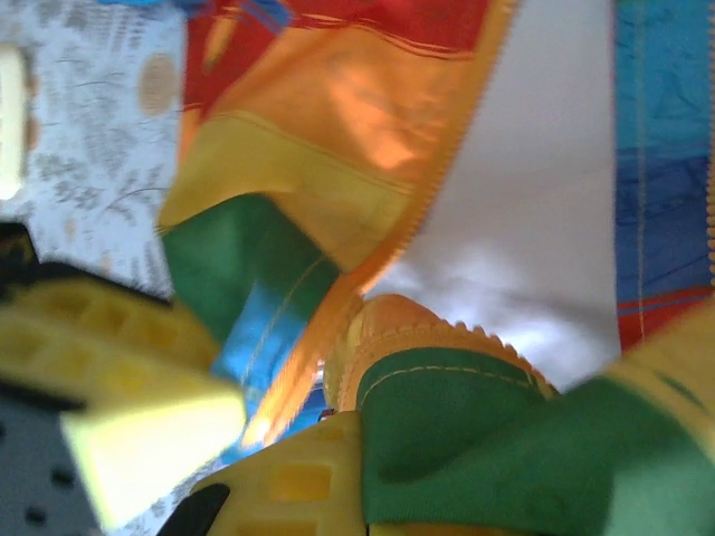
Compared with point column 665, row 230, is the jacket seen at column 469, row 434 farther from the camera?
No.
Which sits in front relative to the camera, the orange zipper tape seen at column 335, row 302 or point column 126, row 254?
orange zipper tape seen at column 335, row 302
Tell me how far into the scene point column 170, row 325 sits, measured from the camera. I need it in m.
0.122
Is point column 329, row 270 further back in the scene than point column 564, row 36?
No.
How far does the camera sit from point column 596, row 91, in m?
0.146
Quick one: depth of point column 82, row 201, in m?
0.326
